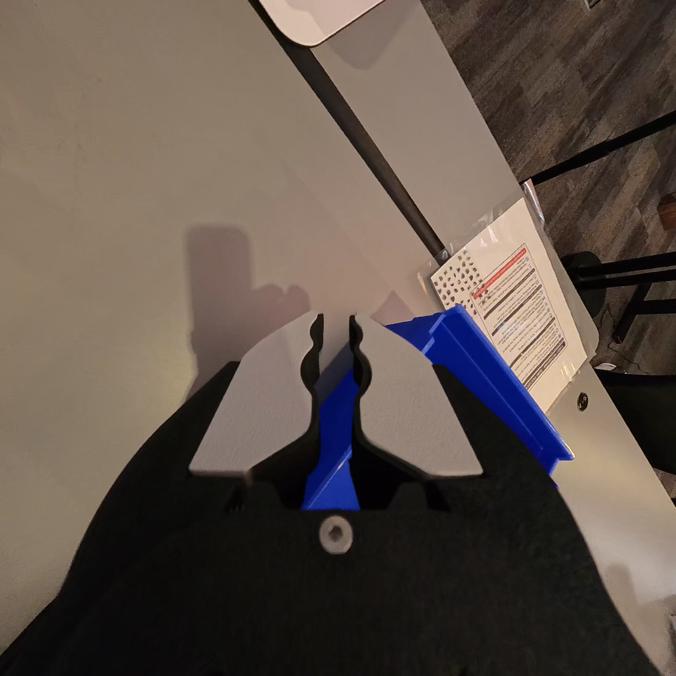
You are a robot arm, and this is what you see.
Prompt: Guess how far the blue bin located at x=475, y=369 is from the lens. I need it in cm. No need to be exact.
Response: Around 26 centimeters.

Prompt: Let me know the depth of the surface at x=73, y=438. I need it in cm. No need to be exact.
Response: It's about 21 centimeters away.

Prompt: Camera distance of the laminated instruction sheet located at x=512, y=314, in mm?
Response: Depth: 384 millimeters.

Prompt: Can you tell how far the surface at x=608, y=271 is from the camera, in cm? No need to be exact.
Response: It's 58 centimeters away.

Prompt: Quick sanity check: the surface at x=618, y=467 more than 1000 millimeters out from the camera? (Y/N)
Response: N

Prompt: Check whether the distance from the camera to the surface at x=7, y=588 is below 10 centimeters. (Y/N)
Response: N

